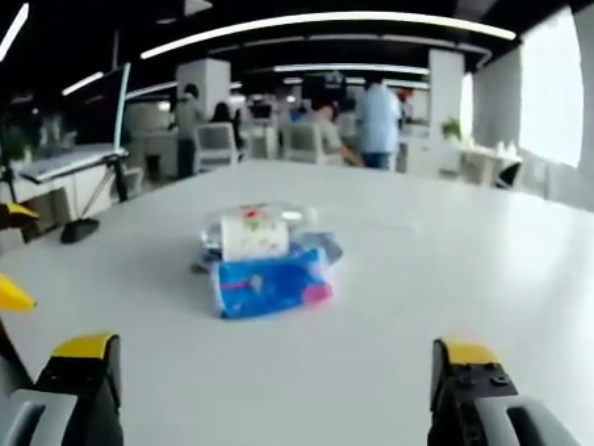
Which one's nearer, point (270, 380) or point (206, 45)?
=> Point (270, 380)
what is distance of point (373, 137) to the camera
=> Approx. 2.60 m
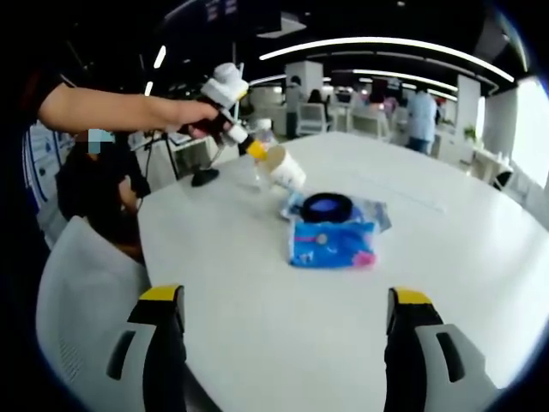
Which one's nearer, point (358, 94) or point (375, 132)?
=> Point (375, 132)
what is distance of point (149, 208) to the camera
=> Approx. 0.43 m
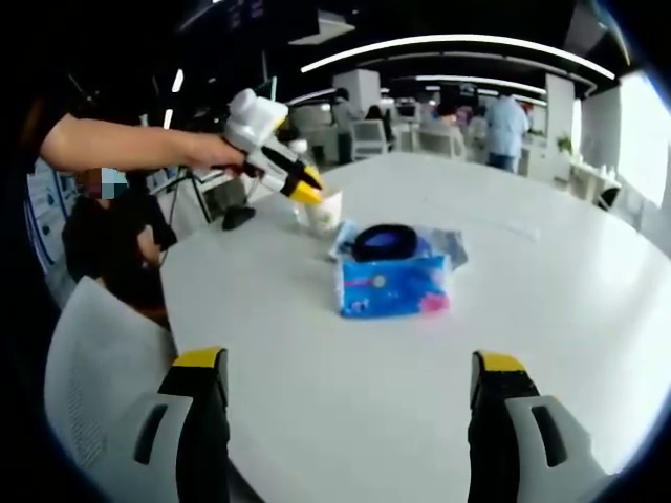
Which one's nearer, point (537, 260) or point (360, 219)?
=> Point (537, 260)
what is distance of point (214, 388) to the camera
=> Approx. 0.06 m
